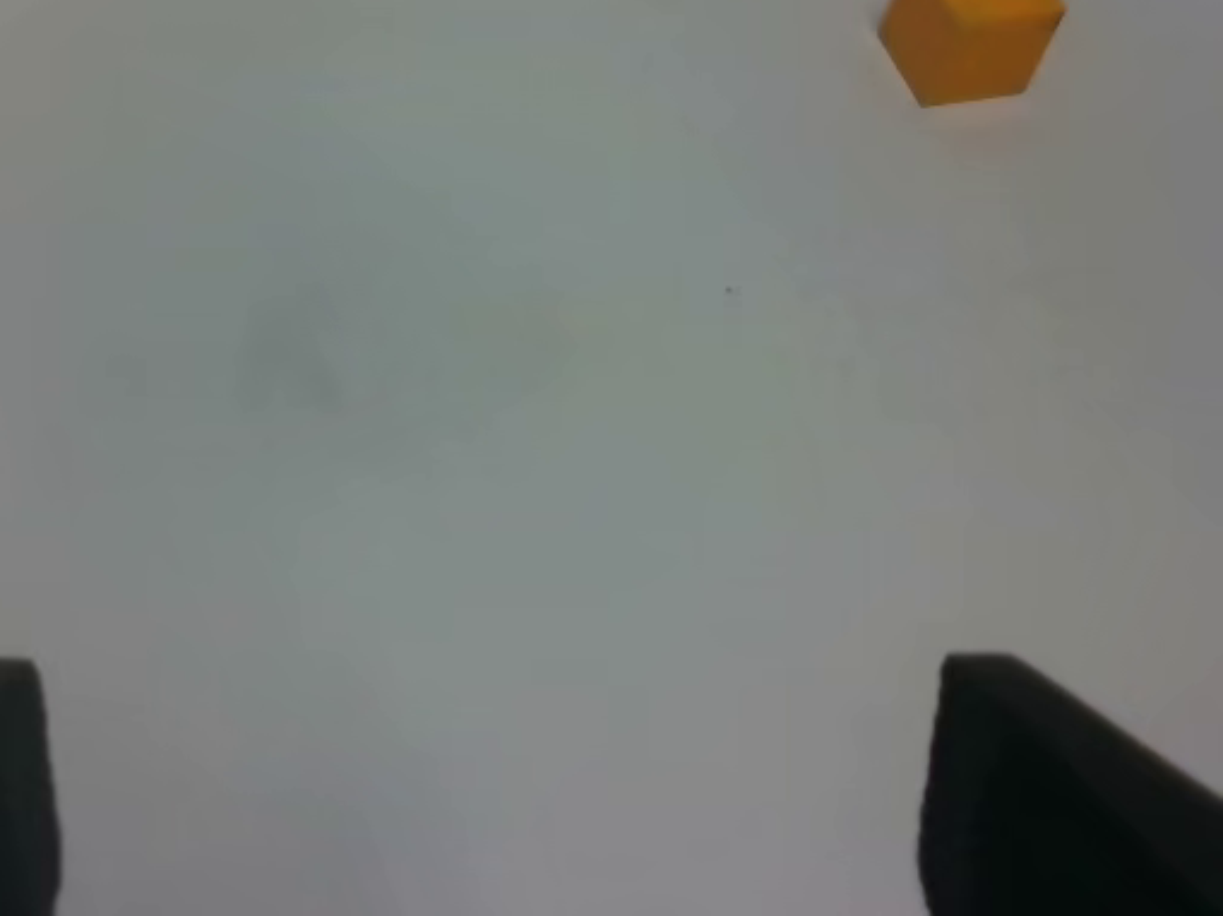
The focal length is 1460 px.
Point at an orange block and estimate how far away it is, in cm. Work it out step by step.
Position in the image: (974, 13)
Edges: (879, 32), (1063, 6)
Size in the image = √((1063 − 879)² + (32 − 6)²) = 186 px
Real size ≈ 6.2 cm
Distance from the camera = focal length × real size / size in the image = 1460 × 6.2 / 186 = 48.7 cm
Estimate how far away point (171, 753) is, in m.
0.359
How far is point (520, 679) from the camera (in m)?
0.375
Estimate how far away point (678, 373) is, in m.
0.435
